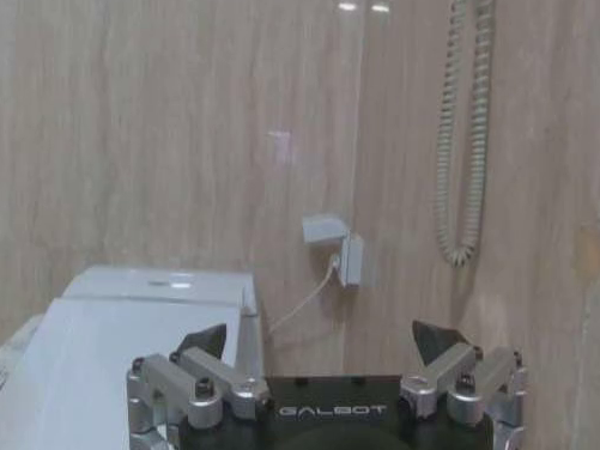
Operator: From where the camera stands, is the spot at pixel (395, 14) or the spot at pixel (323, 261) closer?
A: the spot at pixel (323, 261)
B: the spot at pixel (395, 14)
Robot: B
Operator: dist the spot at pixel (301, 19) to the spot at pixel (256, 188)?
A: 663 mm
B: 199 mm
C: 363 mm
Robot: C
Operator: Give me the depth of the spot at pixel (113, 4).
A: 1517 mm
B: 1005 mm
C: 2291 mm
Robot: B
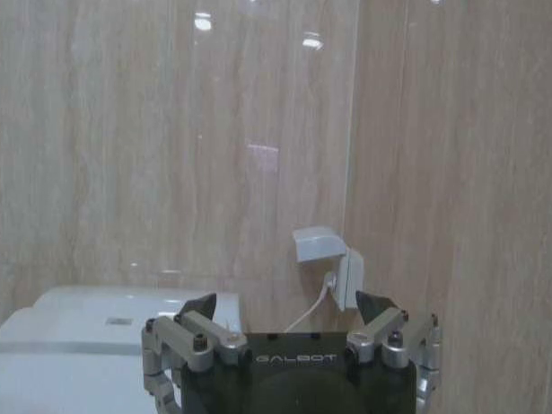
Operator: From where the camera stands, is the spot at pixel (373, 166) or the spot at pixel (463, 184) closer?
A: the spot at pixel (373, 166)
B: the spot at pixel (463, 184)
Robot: B
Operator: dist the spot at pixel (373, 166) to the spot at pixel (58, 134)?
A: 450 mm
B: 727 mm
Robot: B
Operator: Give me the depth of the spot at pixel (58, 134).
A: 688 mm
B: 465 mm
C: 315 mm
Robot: A
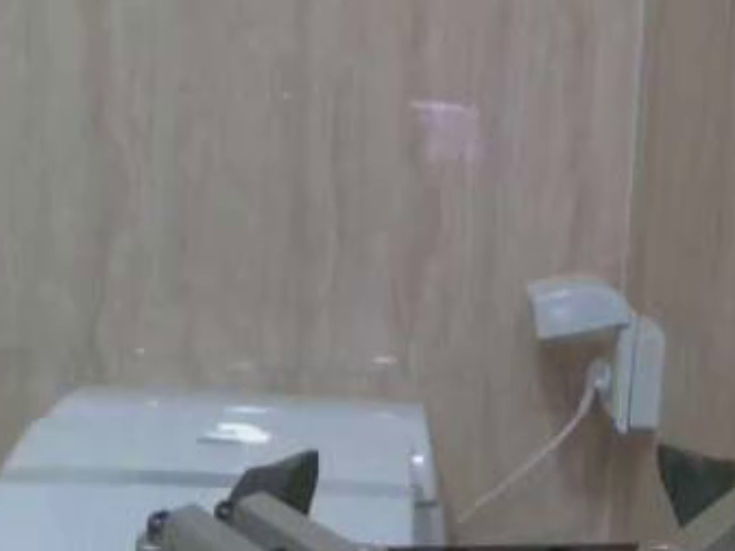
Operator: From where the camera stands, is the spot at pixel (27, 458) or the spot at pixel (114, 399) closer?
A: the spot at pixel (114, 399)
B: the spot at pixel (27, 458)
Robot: B
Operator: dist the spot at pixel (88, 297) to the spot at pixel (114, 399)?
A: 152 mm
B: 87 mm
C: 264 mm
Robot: A
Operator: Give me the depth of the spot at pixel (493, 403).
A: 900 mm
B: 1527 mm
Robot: A
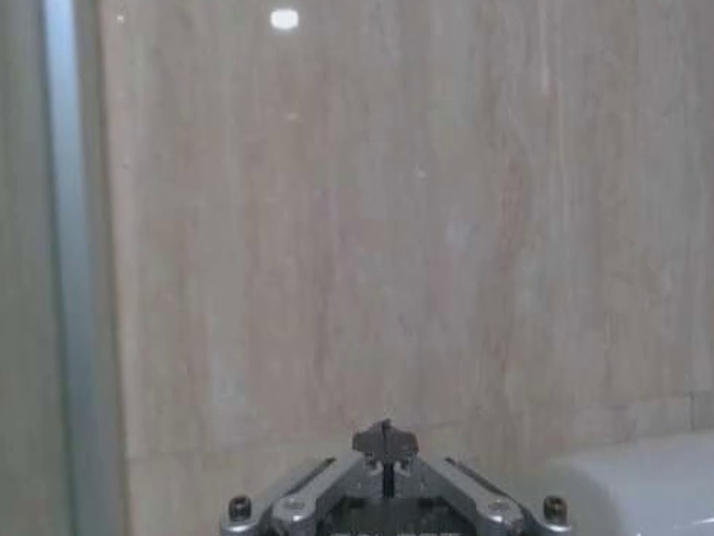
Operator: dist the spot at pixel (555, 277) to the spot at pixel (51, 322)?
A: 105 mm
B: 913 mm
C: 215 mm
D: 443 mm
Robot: D
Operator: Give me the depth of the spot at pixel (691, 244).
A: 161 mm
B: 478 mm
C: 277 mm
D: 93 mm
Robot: B
